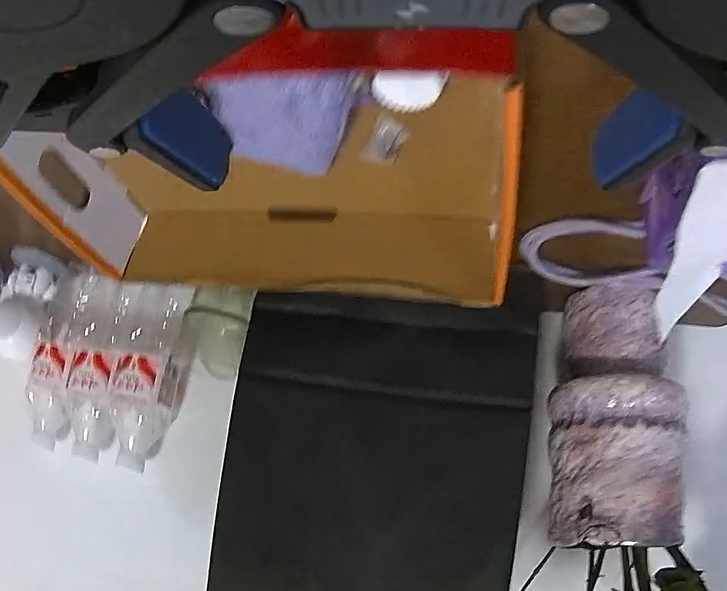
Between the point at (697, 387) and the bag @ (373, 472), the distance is 37.6 cm.
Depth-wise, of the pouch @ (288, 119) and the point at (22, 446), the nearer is the pouch @ (288, 119).
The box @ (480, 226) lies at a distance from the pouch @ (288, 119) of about 17.3 cm.
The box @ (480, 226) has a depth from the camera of 43.2 cm.
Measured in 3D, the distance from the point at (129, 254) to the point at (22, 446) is 33.1 cm.
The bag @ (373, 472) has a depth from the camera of 45.2 cm.
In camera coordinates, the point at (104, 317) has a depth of 60.8 cm.
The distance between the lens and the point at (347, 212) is 45.8 cm.
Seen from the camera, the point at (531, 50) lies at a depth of 27.5 cm.
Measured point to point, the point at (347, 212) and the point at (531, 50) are 21.8 cm apart.
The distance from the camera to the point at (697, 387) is 54.9 cm.
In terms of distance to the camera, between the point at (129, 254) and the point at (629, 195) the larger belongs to the point at (129, 254).
